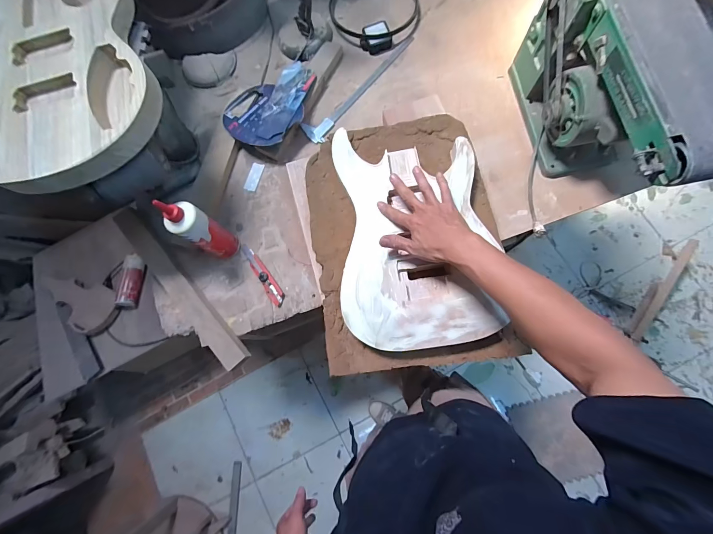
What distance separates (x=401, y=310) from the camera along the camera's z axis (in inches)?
21.73

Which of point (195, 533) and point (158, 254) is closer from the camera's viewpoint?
point (158, 254)

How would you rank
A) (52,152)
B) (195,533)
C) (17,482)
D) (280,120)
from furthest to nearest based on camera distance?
(195,533)
(17,482)
(280,120)
(52,152)

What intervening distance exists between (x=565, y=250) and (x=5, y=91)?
1714mm

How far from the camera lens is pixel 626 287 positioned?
1.324 meters

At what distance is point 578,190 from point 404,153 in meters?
0.423

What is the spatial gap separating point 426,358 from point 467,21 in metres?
0.852

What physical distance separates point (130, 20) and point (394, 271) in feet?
2.159

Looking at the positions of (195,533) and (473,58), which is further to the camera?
(195,533)

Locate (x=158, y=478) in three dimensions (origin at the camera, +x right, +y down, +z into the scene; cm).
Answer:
(-81.3, 87.1, 131.4)

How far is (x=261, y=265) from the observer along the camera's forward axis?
755 mm

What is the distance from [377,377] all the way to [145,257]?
94.8 cm

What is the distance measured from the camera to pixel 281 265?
0.759m

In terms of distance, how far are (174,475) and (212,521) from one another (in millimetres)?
237

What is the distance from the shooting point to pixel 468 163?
603 mm

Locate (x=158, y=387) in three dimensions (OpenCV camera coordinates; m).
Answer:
(-0.854, 0.522, 1.383)

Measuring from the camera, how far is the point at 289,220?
77.5 cm

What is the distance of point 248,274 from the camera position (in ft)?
2.468

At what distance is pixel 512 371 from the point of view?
1.311m

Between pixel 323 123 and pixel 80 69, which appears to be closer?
pixel 80 69

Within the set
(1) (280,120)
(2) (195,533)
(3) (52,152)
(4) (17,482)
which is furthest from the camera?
(2) (195,533)

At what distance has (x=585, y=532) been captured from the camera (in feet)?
0.619

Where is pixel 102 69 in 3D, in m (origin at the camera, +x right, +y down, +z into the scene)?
(-0.428, -0.333, 0.539)
